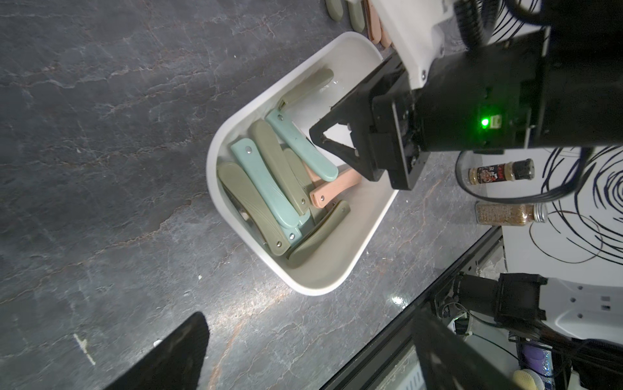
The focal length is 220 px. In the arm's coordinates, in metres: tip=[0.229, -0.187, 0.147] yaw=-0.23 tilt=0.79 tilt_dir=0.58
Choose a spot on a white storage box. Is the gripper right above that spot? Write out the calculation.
White storage box: pixel (349, 56)
Going straight down, the gripper lands at: (225, 263)
Error right in the image ≈ 0.122 m
Error up in the image ≈ 0.216 m
Image right, in the arm's axes = (cos(yaw), sin(yaw)) = (cos(-0.23), sin(-0.23)) = (0.974, -0.228)
Image up, in the arm's axes = (-sin(yaw), cos(yaw)) = (0.228, 0.974)
Move = error right · image right + error up · image up = 0.122 · (0.974, -0.228) + 0.216 · (0.228, 0.974) = (0.168, 0.183) m
New position = tip + move = (0.229, -0.187) + (0.168, 0.183) = (0.397, -0.004) m
Length of the move = √(0.168² + 0.183²) = 0.248 m
Lined up (within 0.02 m)? 0.248 ≥ 0.02, so no
